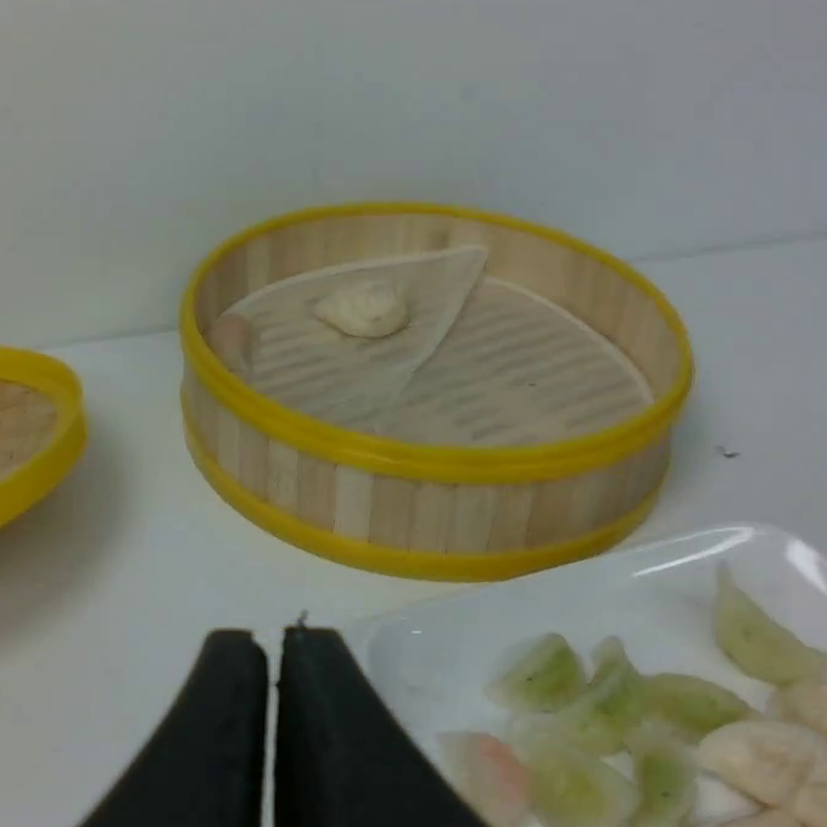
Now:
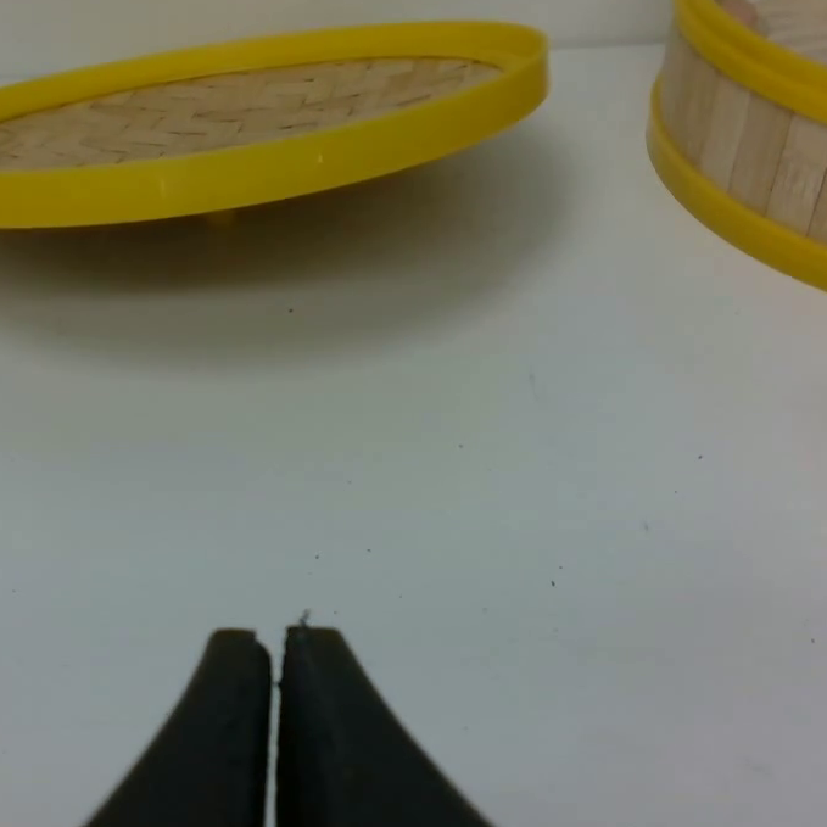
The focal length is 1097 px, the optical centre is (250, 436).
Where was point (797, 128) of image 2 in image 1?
[273, 447]
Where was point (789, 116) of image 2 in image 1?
[267, 439]
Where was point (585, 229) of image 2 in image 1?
[141, 517]
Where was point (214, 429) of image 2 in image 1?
out of view
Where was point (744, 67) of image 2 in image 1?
[233, 402]
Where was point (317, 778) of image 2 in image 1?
on the gripper
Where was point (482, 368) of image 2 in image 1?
[66, 668]
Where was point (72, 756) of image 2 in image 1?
out of view
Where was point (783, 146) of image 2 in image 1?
[268, 458]
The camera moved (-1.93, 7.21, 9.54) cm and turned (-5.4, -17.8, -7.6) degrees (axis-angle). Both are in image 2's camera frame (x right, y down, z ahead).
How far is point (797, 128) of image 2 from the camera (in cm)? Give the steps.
In image 1: (273, 447)
Lens distortion: small
Corrected for the turn = (273, 447) rotated by (5.4, 17.8, 7.6) degrees = (633, 367)
Disparity in y = 367 - 128 = 239 px
Pixels from centre = 367 - 436 = -69 px
Depth = (focal length * move down - pixels from centre * move ahead) / disparity = (1097 * 7.21 - (-69) * 9.54) / 239 = (7909.37 - (-658.26)) / 239 = 8567.63 / 239 = 35.8 cm
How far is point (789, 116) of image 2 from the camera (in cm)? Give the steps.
In image 1: (267, 439)
Lens distortion: small
Corrected for the turn = (267, 439) rotated by (5.4, 17.8, 7.6) degrees = (628, 358)
Disparity in y = 358 - 116 = 242 px
Pixels from centre = 358 - 436 = -78 px
Depth = (focal length * move down - pixels from centre * move ahead) / disparity = (1097 * 7.21 - (-78) * 9.54) / 242 = (7909.37 - (-744.12)) / 242 = 8653.49 / 242 = 35.8 cm
